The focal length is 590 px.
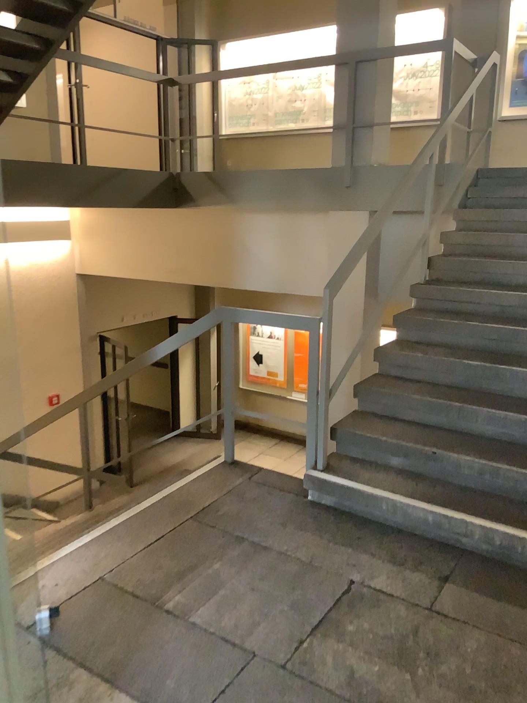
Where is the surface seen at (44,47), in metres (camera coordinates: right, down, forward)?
(-1.36, -1.85, 3.67)

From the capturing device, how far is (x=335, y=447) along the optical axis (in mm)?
3152

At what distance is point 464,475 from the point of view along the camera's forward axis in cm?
283

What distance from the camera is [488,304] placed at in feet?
11.9

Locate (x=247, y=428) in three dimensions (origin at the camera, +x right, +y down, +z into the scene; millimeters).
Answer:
(-91, 502, 3490)

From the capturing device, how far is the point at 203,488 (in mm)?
3113

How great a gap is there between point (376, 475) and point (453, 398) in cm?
66

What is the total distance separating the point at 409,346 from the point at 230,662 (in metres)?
2.21

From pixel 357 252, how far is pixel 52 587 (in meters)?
2.10

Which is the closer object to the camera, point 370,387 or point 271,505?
point 271,505

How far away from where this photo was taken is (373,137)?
4.88m

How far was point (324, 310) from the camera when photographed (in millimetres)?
3006

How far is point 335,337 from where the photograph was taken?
10.2 ft

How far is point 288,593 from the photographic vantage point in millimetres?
2293

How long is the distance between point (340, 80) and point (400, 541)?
12.7 ft

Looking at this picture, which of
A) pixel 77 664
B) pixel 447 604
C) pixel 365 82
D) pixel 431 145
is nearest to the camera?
pixel 77 664

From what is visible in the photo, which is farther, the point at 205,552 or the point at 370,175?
the point at 370,175

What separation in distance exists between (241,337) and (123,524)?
1179mm

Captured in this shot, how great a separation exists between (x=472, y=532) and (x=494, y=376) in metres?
1.01

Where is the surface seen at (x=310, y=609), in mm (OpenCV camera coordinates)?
(179, 996, 2203)

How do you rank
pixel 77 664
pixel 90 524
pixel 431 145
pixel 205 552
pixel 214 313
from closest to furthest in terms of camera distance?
pixel 77 664 < pixel 205 552 < pixel 90 524 < pixel 214 313 < pixel 431 145

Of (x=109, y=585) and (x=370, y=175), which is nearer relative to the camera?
(x=109, y=585)

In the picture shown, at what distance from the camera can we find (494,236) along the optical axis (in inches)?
162
